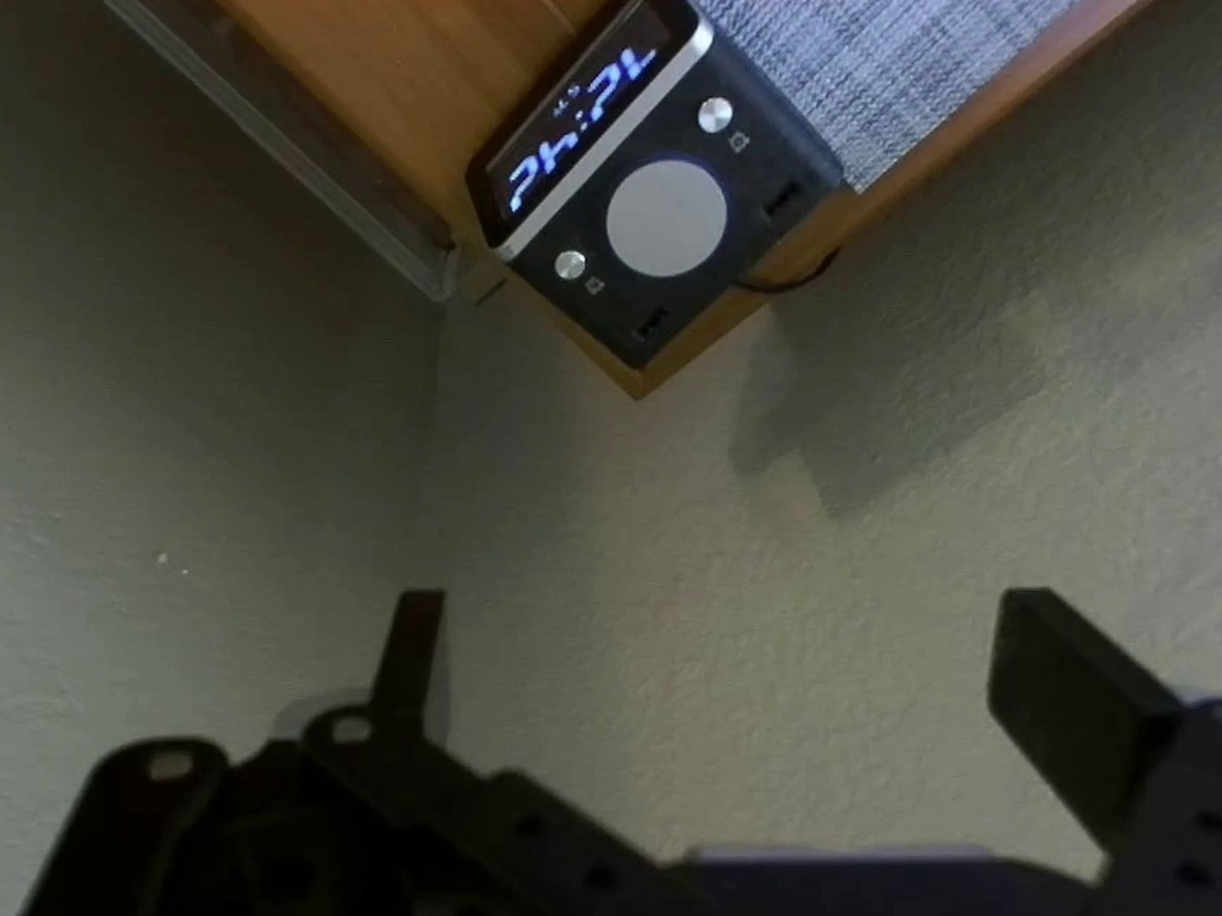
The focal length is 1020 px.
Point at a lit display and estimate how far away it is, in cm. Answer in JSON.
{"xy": [572, 124], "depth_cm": 34.3}
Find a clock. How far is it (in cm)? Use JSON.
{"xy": [751, 199], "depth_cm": 33.1}
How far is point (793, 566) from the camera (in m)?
0.44
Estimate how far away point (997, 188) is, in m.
0.49
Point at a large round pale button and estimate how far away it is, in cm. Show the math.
Pixel: (667, 220)
Edge pixels: (605, 218), (726, 218)
Apparent size = 726 − 605 = 121 px
Real size ≈ 3.9 cm
Depth = focal length × real size ÷ apparent size = 1020 × 3.9 ÷ 121 = 32.9 cm
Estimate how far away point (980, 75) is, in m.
0.37
